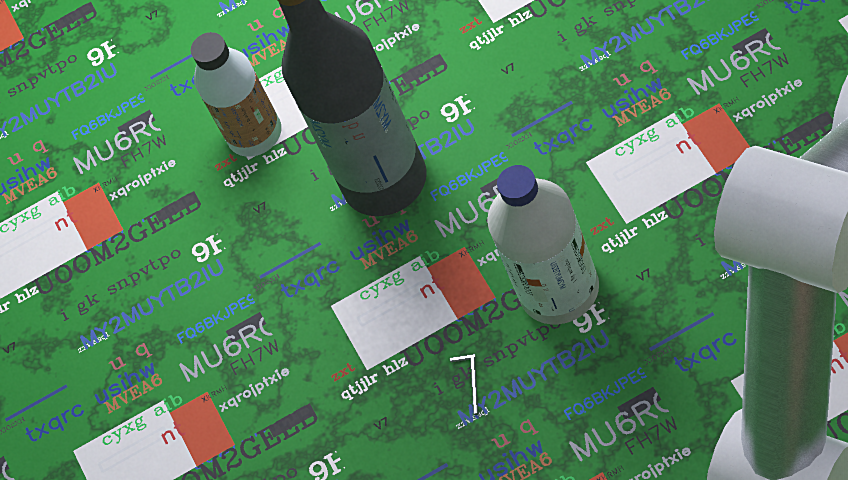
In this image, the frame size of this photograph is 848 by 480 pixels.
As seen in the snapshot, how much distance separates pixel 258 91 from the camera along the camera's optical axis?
2.309 m

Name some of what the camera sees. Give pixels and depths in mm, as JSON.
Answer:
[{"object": "hex key", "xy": [473, 378], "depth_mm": 2195}]

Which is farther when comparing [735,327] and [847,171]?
[735,327]

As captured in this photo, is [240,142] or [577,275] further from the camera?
[240,142]

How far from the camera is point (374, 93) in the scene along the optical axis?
2169mm

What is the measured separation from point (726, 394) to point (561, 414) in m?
0.133

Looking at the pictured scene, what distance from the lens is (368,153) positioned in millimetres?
2216

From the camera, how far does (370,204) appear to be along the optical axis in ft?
7.491

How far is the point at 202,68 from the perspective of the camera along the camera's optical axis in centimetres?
226.6

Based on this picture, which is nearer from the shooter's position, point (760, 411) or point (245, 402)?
point (760, 411)

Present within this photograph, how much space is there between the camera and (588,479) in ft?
6.985

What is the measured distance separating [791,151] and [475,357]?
314mm

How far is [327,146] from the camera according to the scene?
2213 mm

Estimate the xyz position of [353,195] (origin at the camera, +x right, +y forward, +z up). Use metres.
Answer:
(-0.060, 2.279, 0.038)

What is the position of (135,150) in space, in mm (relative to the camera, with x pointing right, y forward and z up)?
(-257, 2395, 80)

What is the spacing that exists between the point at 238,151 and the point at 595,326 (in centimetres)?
37.4

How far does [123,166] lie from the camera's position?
2390mm

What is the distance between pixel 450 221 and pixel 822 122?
0.322m
